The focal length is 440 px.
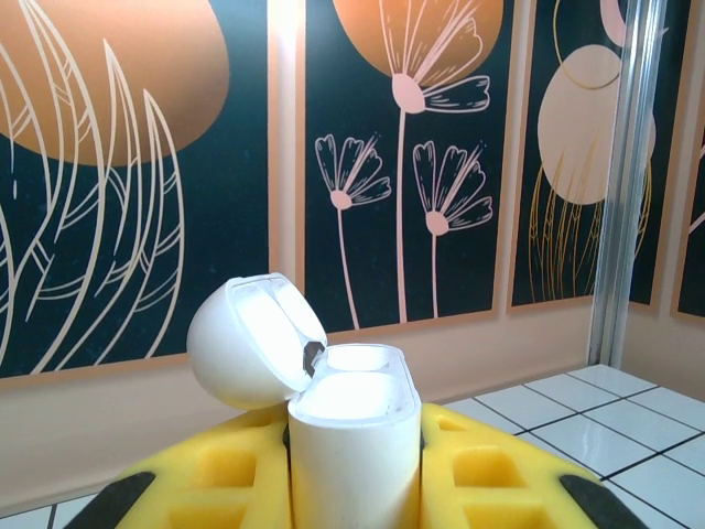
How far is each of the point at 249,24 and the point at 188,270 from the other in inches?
10.31

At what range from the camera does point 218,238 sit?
0.47 m

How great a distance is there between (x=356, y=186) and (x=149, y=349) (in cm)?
29.5

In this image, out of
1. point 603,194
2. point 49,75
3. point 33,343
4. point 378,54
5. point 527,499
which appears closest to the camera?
point 527,499

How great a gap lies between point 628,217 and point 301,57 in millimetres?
616

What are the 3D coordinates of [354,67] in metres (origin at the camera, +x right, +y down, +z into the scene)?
(0.004, -0.231, 0.504)

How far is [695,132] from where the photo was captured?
664 millimetres

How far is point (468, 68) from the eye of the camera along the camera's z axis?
0.58 meters

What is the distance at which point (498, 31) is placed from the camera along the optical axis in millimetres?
592

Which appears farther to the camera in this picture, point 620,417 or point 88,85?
point 620,417

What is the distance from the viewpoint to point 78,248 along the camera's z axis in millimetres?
408

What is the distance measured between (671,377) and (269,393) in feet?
2.78

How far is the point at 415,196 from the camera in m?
0.57

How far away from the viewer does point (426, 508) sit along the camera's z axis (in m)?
0.06

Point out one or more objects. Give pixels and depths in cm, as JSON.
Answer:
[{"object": "open white case", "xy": [353, 442], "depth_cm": 6.3}]

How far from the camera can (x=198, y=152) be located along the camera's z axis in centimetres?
44.3

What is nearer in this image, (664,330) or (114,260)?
(114,260)

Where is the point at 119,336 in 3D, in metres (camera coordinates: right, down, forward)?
(-0.233, 0.070, 0.436)
